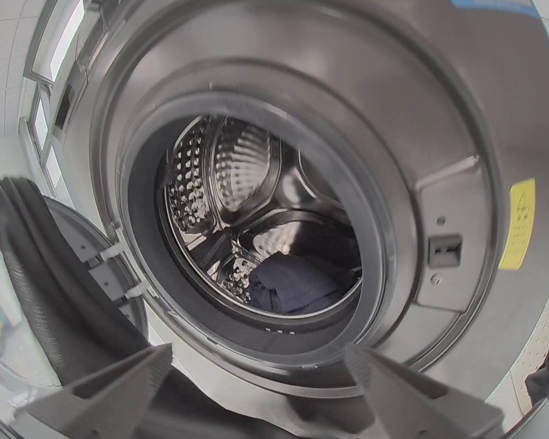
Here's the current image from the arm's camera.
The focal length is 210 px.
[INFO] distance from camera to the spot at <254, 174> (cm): 47.4
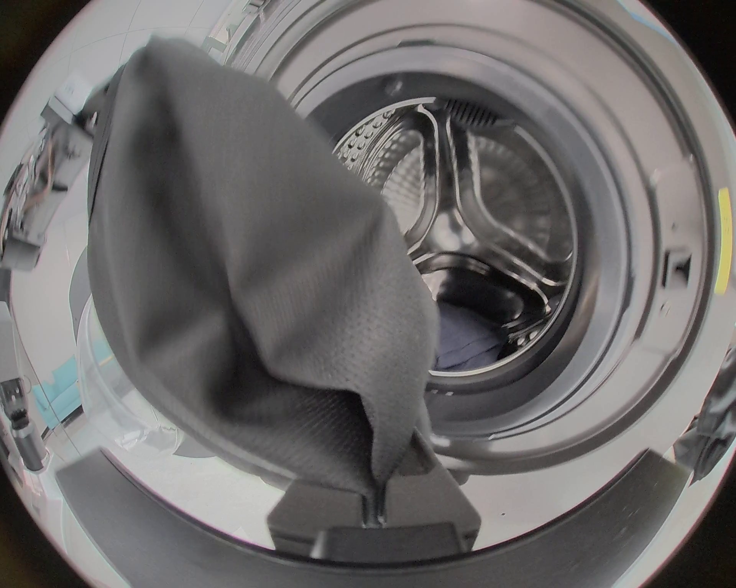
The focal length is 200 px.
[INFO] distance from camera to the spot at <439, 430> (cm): 16.2
